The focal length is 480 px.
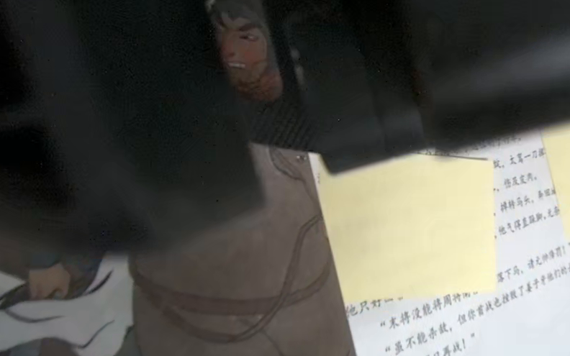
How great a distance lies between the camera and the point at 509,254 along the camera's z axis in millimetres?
191

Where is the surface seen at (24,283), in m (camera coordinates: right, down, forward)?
(-0.054, 0.022, 0.127)

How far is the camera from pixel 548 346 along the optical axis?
7.67 inches

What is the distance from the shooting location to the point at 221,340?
0.445ft

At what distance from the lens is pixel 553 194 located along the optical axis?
0.664 ft

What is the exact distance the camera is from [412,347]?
17.5cm

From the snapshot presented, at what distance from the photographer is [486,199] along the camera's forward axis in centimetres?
19.0

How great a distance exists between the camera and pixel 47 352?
4.94 inches

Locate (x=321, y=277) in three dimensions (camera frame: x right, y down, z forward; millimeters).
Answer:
(12, 28, 147)

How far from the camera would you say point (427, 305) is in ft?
0.585

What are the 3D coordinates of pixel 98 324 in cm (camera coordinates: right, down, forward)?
(-4.1, 3.2, 12.9)

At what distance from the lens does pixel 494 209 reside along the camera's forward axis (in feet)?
0.626
